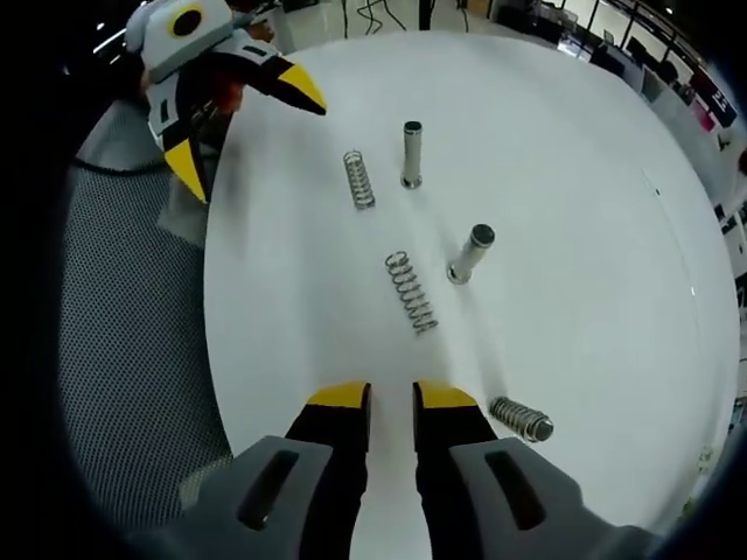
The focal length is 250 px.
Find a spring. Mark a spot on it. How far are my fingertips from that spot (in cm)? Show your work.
Where the fingertips would meet: pixel (389, 390), depth ~ 12.5 cm
Spring: pixel (418, 309), depth ~ 15.6 cm
Forward = object depth - fingertip depth = 15.6 - 12.5 = 3.1 cm
Right of the fingertips ~ 1.9 cm
Down from the fingertips ~ -4.1 cm
Distance = sqrt(forward**2 + right**2 + down**2) = sqrt(3.1**2 + 1.9**2 + (-4.1)**2) = 5.5 cm
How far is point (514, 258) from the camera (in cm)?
16.2
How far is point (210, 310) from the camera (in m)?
0.169
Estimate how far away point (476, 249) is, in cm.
11.1
